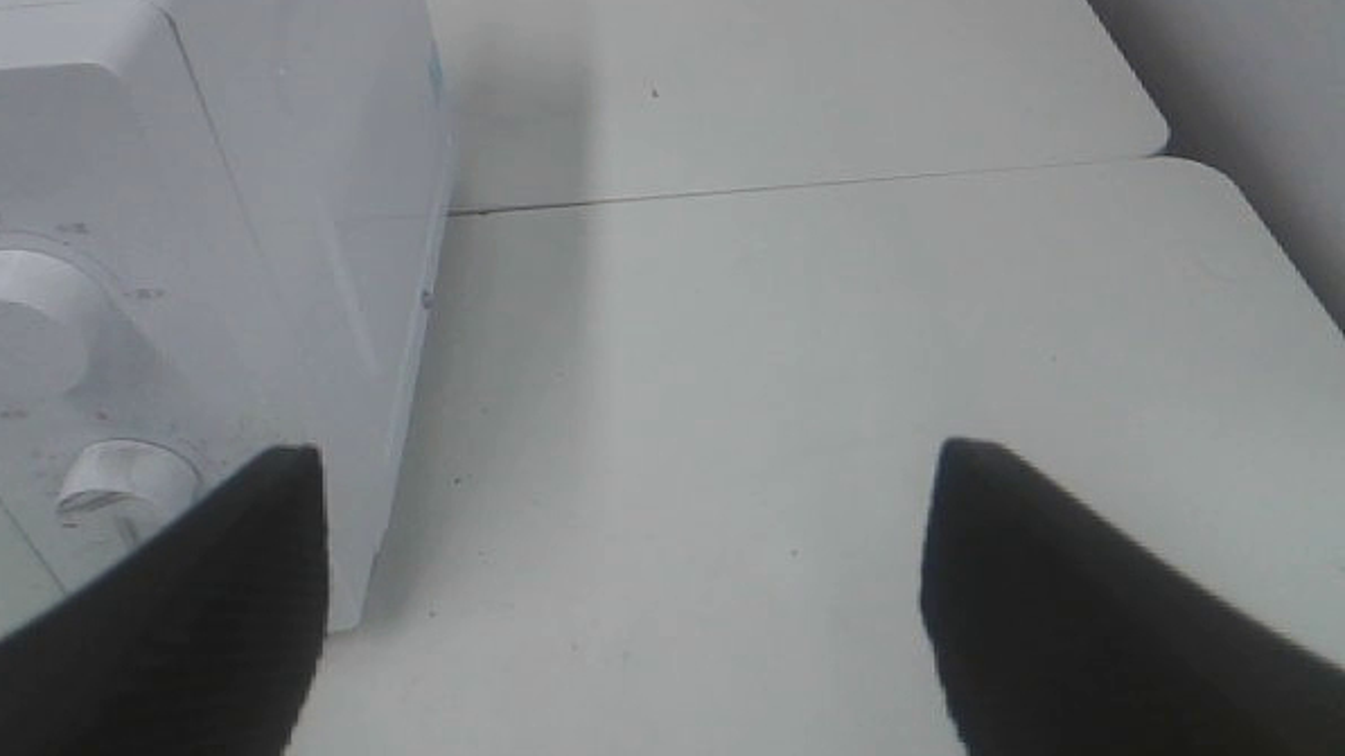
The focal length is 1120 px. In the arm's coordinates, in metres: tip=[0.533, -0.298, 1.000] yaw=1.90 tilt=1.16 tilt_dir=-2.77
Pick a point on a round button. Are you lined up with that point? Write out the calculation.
Round button: at (23, 314)
Going straight down, the gripper lands: below the image
Offset right in the image: about -0.151 m
Offset up in the image: about 0.121 m
Image right, in the arm's axes = (cos(yaw), sin(yaw)) = (cos(1.90), sin(1.90)) = (-0.323, 0.946)
Image up, in the arm's axes = (-sin(yaw), cos(yaw)) = (-0.946, -0.323)
Move = offset right * image right + offset up * image up = -0.151 * (-0.323, 0.946) + 0.121 * (-0.946, -0.323) = (-0.066, -0.182) m
New position = tip + move = (0.533, -0.298) + (-0.066, -0.182) = (0.467, -0.480) m
Distance to move = sqrt((-0.066)^2 + (-0.182)^2) = 0.194 m
Lined up (within 0.02 m)? 0.194 >= 0.02, so no
